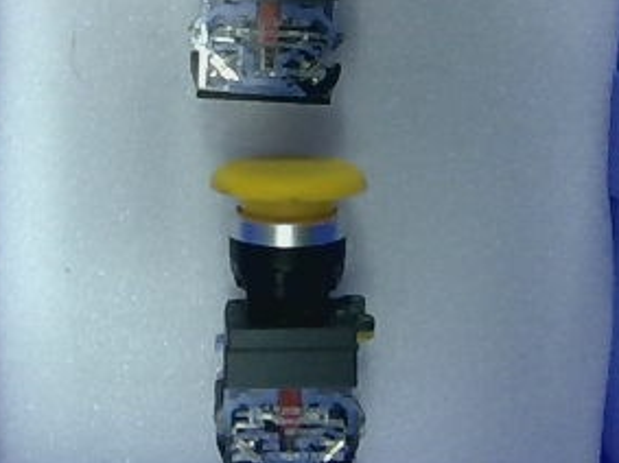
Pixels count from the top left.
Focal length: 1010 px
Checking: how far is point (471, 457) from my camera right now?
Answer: 29 centimeters.
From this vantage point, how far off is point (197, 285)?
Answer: About 28 centimeters.
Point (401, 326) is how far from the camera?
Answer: Its depth is about 28 centimeters.
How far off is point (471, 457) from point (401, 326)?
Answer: Looks like 4 centimeters.
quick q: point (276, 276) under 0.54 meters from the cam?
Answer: yes
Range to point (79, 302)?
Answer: Around 27 centimeters.
